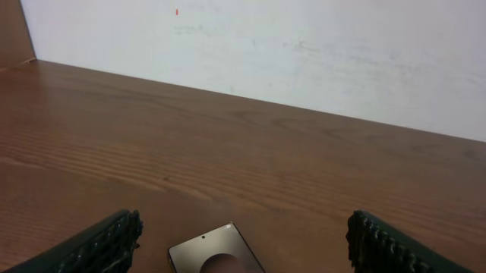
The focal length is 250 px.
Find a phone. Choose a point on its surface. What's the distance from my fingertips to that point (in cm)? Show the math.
Where the fingertips would meet: at (242, 223), depth ≈ 9.5 cm
Phone: at (216, 252), depth ≈ 24.6 cm
Forward = object depth − fingertip depth = 24.6 − 9.5 = 15.1 cm
Right of the fingertips ≈ -2.8 cm
Down from the fingertips ≈ 8.3 cm
Straight-line distance = √(forward² + right² + down²) = √(15.1² + (-2.8)² + 8.3²) = 17.5 cm
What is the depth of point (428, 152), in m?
0.533
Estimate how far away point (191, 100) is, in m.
0.554
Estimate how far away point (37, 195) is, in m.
0.279
